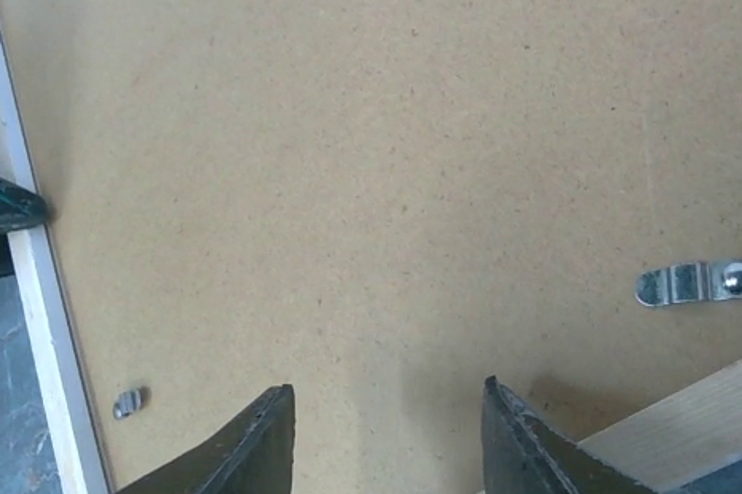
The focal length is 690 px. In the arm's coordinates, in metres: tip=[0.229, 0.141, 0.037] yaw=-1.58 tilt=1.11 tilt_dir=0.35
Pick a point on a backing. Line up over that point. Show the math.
Backing: at (441, 129)
Spot straight below the gripper: (450, 399)
Error right in the image ≈ -0.002 m
Error up in the image ≈ 0.069 m
Image right, in the arm's axes = (cos(yaw), sin(yaw)) = (cos(-1.58), sin(-1.58)) = (-0.009, -1.000)
Image up, in the arm's axes = (-sin(yaw), cos(yaw)) = (1.000, -0.009)
Move = error right × image right + error up × image up = -0.002 × (-0.009, -1.000) + 0.069 × (1.000, -0.009) = (0.069, 0.001) m
New position = tip + move = (0.229, 0.141) + (0.069, 0.001) = (0.298, 0.142) m
Length of the move = √(0.069² + 0.001²) = 0.069 m
Already lined up (within 0.02 m)? 0.069 ≥ 0.02, so no
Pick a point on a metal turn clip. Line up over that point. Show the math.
Metal turn clip: at (696, 281)
Spot straight below the gripper: (450, 399)
Error right in the image ≈ 0.059 m
Error up in the image ≈ 0.024 m
Image right, in the arm's axes = (cos(yaw), sin(yaw)) = (cos(-1.58), sin(-1.58)) = (-0.009, -1.000)
Image up, in the arm's axes = (-sin(yaw), cos(yaw)) = (1.000, -0.009)
Move = error right × image right + error up × image up = 0.059 × (-0.009, -1.000) + 0.024 × (1.000, -0.009) = (0.023, -0.059) m
New position = tip + move = (0.229, 0.141) + (0.023, -0.059) = (0.252, 0.082) m
Length of the move = √(0.023² + (-0.059)²) = 0.063 m
Already lined up (within 0.02 m)? 0.063 ≥ 0.02, so no
